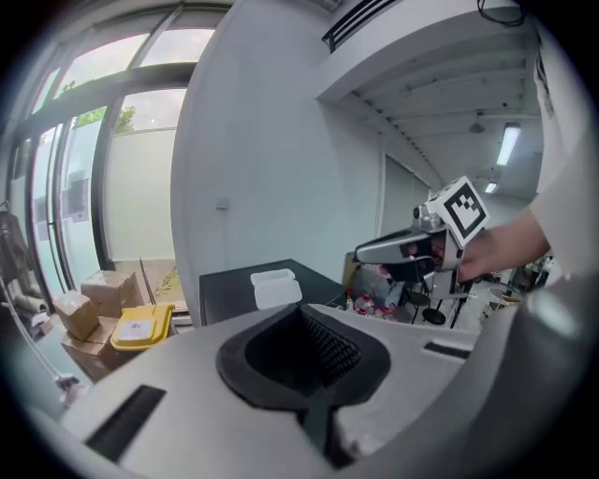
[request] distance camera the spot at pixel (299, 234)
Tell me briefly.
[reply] 172 cm or so.
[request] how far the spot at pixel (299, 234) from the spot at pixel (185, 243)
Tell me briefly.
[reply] Roughly 120 cm.
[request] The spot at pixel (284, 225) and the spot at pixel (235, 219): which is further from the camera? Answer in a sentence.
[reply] The spot at pixel (284, 225) sits farther back.
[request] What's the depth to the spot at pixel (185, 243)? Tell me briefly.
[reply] 101 cm from the camera.
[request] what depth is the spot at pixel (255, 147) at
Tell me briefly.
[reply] Looks like 121 cm.
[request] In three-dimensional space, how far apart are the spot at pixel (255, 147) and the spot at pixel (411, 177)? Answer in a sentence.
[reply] My estimate is 530 cm.
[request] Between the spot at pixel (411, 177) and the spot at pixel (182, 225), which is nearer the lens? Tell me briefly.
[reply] Should be the spot at pixel (182, 225).
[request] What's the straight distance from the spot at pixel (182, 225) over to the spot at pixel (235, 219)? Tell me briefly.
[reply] About 46 cm.
